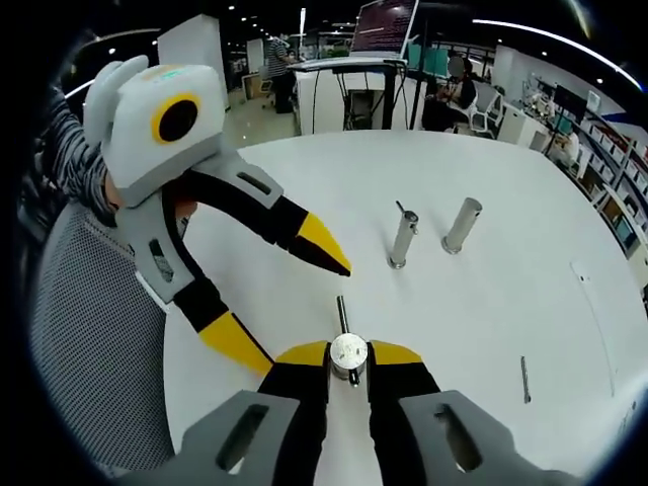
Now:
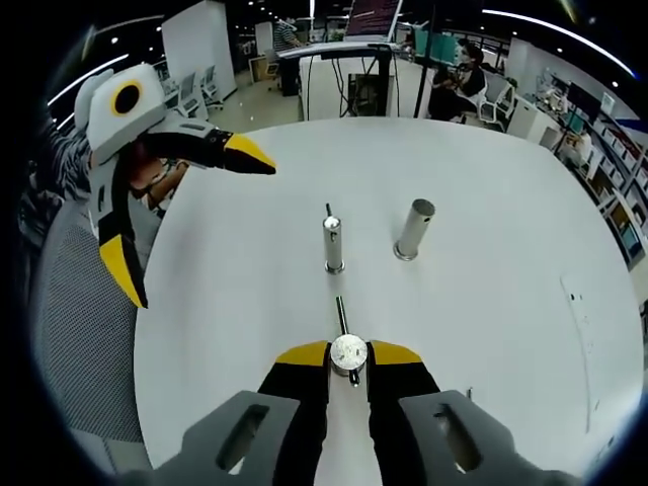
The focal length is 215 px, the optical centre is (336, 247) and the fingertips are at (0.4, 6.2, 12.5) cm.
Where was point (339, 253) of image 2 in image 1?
[404, 248]
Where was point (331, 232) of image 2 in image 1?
[408, 223]
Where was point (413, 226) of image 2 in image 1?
[463, 221]
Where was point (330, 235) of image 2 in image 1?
[406, 227]
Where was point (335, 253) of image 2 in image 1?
[401, 248]
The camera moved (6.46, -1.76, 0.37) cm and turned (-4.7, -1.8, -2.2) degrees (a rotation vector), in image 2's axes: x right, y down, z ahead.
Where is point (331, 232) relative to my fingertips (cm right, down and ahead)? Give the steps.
In image 1: (408, 223)
Lens distortion: small
Corrected for the turn = (408, 223) rotated by (4.7, 1.8, 2.2) degrees = (418, 208)
Shift in x = 418 - 331 = 87 px
Pixels from centre = 418 - 336 = 82 px
Depth = (focal length × move right - pixels from centre × move ahead) / shift = (215 × 6.46 - 82 × 0.37) / 87 = (1388.9 - 30.34) / 87 = 1358.56 / 87 = 15.6 cm
Right of the camera = (x - centre x) × depth / focal length = (331 - 336) × 15.6 / 215 = -0.4 cm
Down from the camera = (y - centre y) × depth / focal length = (232 - 247) × 15.6 / 215 = -1.1 cm
Offset = (right, down, depth) - fingertips = (-0.4, -1.1, 15.6) - (0.4, 6.2, 12.5) = (-0.8, -7.3, 3.1) cm
Would the fingertips close on that exact spot? no
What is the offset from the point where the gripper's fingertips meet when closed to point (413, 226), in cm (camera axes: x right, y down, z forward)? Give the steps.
In image 1: (463, 221)
Lens distortion: too large to triangulate
Estimated depth ≈ 16.9 cm
Right of the camera ≈ 6.3 cm
Down from the camera ≈ -1.7 cm
Offset = (right, down, depth) - fingertips = (6.3, -1.7, 16.9) - (0.4, 6.2, 12.5) = (5.9, -7.9, 4.4) cm
Would the fingertips close on that exact spot? no
